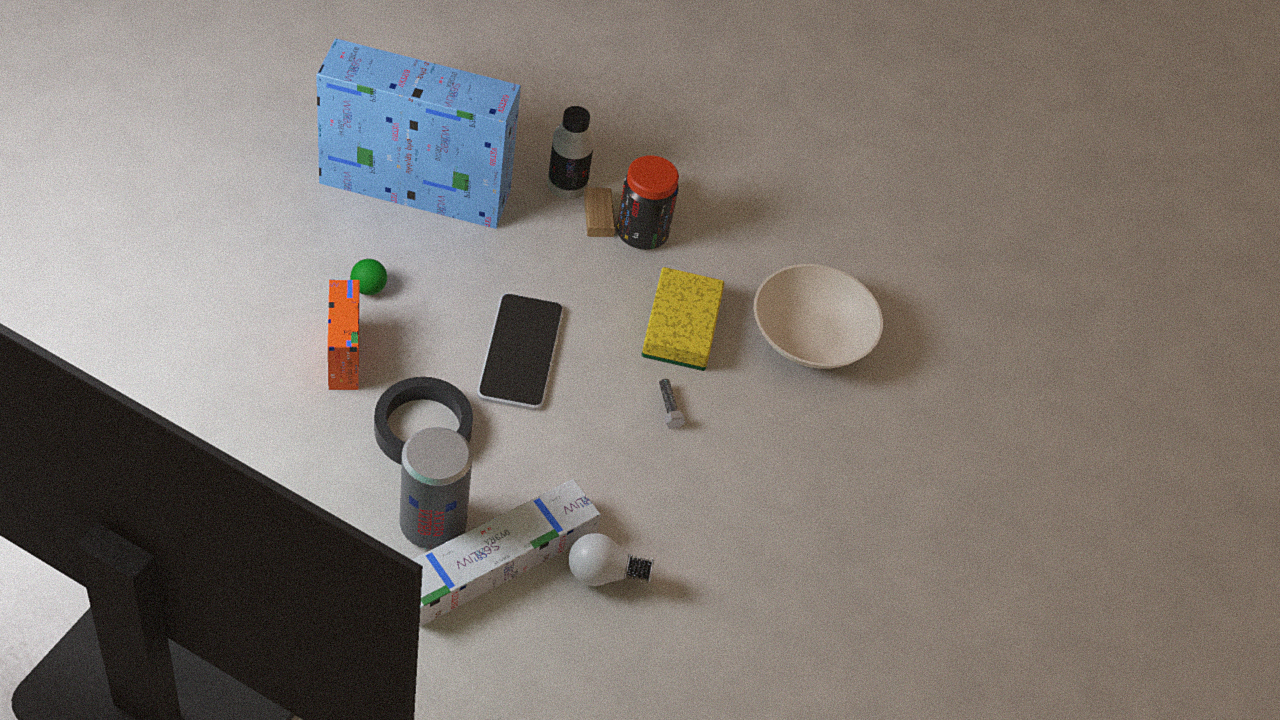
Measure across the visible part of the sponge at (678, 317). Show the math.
Actual size: about 7.1 cm
Opposite edges: (651, 311), (715, 326)
Size in pixels = sqrt((715 - 651)^2 + (326 - 311)^2) = 66 px
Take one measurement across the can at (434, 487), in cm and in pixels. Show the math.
Actual size: about 6.4 cm
Opposite edges: (401, 485), (469, 491)
Size in pixels = sqrt((469 - 401)^2 + (491 - 485)^2) = 68 px
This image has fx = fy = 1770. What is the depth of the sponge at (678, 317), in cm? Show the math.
Distance from the camera = focal length * actual size / size in pixels = 1770 * 7.1 / 66 = 190.4 cm
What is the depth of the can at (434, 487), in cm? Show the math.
Distance from the camera = focal length * actual size / size in pixels = 1770 * 6.4 / 68 = 166.6 cm
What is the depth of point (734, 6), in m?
2.286
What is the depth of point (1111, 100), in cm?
226.6
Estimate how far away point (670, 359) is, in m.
1.906
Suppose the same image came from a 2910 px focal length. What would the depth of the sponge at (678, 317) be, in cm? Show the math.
Distance from the camera = focal length * actual size / size in pixels = 2910 * 7.1 / 66 = 313.0 cm
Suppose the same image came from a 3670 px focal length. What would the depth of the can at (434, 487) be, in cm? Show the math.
Distance from the camera = focal length * actual size / size in pixels = 3670 * 6.4 / 68 = 345.4 cm
